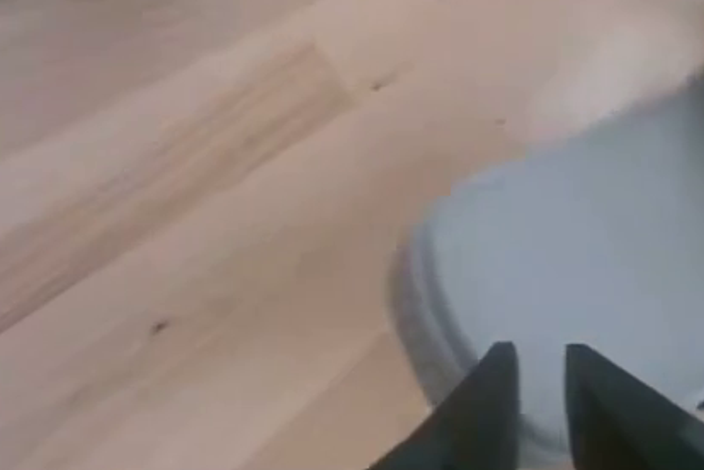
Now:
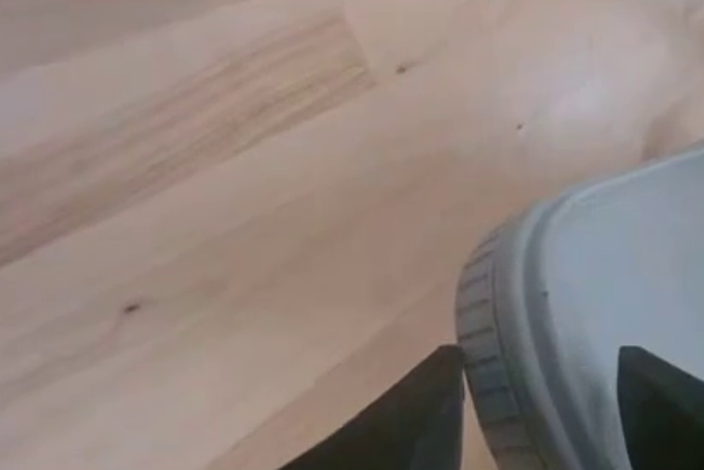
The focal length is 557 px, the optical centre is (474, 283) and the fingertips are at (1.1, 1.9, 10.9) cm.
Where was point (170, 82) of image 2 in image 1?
[168, 128]
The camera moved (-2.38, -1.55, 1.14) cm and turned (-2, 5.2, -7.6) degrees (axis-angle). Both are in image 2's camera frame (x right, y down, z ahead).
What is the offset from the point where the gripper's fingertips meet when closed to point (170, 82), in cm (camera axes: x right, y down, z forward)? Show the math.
Same point in image 1: (168, 128)
Lens distortion: small
With the camera's turn undone = (168, 128) rotated by (2, -5.2, 7.6) degrees = (121, 52)
Shift in x = 121 - 170 = -49 px
Pixels from centre = 121 - 474 = -353 px
Depth = (focal length * move right - pixels from centre * move ahead) / shift = (557 * (-2.38) - (-353) * 1.14) / (-49) = (-1325.66 - (-402.42)) / (-49) = -923.24 / (-49) = 18.8 cm
Right of the camera = (x - centre x) * depth / focal length = (170 - 474) * 18.8 / 557 = -10.3 cm
Down from the camera = (y - centre y) * depth / focal length = (82 - 283) * 18.8 / 557 = -6.8 cm
Offset = (right, down, depth) - fingertips = (-10.3, -6.8, 18.8) - (1.1, 1.9, 10.9) = (-11.4, -8.7, 7.9) cm
Would closing now pinch that exact spot? no
